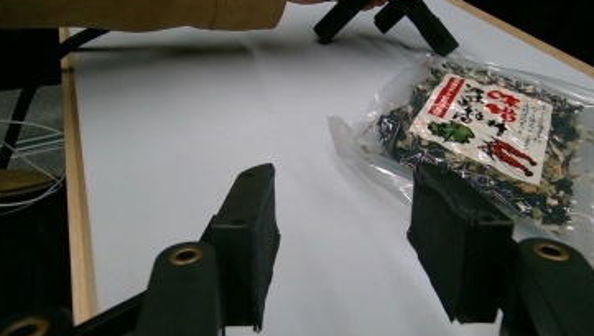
Looking at this photo, would you say pixel (143,63) is nearer to the camera than pixel (372,147)? Nope.
Could you work out the distance between the bag located at (474,134) and pixel (436,25) (centimetres)? I get 13.2 centimetres.
Estimate the camera's range to the bag located at (474,134). (in centimetres) 27.6 centimetres.
how about pixel (487,137), is it farther than 10 centimetres from the camera Yep.
For this photo, is pixel (155,109) or pixel (92,46) closer to the camera? Closer: pixel (155,109)
What distance is pixel (247,142) from the camera at (centimetres)? 28.7 centimetres or so.
Is it more than 66 centimetres from the camera to pixel (436,25)? Nope.
